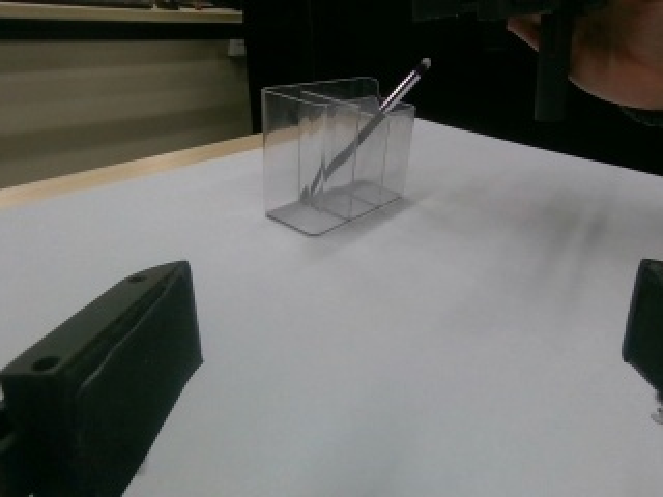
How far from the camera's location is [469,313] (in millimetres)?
272

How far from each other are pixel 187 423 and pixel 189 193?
0.834 feet

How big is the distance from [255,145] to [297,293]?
1.208 ft

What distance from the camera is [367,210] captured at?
1.276 ft

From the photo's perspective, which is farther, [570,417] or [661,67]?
[661,67]

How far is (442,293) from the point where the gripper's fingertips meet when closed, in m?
0.188

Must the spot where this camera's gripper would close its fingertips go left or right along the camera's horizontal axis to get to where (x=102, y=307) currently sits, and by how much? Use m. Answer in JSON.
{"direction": "left", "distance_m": 0.053}

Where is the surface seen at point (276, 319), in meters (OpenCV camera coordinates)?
(-0.031, 0.041, 0.259)

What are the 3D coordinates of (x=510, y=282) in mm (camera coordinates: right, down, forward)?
(125, 24, 305)

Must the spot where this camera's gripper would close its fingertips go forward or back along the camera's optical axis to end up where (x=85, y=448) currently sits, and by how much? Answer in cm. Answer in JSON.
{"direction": "back", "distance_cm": 5.4}

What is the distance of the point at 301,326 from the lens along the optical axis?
0.255m

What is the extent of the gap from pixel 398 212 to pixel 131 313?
343 mm

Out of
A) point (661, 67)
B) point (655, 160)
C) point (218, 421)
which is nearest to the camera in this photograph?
point (218, 421)

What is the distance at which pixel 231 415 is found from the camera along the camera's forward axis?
199 millimetres

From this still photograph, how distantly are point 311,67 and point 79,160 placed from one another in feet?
2.581

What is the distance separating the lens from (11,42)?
1.231m

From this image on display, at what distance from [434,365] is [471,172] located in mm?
324

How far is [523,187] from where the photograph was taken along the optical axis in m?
0.469

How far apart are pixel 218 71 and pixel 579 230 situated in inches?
63.86

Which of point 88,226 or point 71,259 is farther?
point 88,226

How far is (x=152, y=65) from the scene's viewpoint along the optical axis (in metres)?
1.531

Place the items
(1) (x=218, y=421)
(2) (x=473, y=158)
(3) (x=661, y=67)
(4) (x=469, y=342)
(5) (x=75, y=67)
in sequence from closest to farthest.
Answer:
1. (1) (x=218, y=421)
2. (4) (x=469, y=342)
3. (3) (x=661, y=67)
4. (2) (x=473, y=158)
5. (5) (x=75, y=67)

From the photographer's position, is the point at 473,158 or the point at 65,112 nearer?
the point at 473,158

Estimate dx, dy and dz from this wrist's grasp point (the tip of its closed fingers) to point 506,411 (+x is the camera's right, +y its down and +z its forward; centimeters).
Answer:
(6.4, 6.9, 9.3)

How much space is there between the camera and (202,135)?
5.809 feet

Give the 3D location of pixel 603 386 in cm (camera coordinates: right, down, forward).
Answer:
(14.1, 7.2, 22.2)

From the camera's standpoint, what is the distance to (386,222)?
0.377 meters
